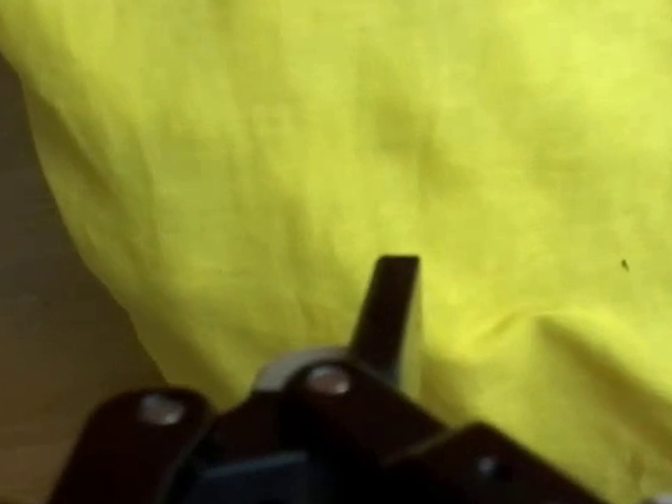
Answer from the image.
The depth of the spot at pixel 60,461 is 543 mm.
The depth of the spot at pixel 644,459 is 347 mm.
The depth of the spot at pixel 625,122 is 314 mm.
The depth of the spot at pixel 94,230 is 315 mm.
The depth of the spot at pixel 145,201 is 301 mm.
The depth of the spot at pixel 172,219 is 303 mm.
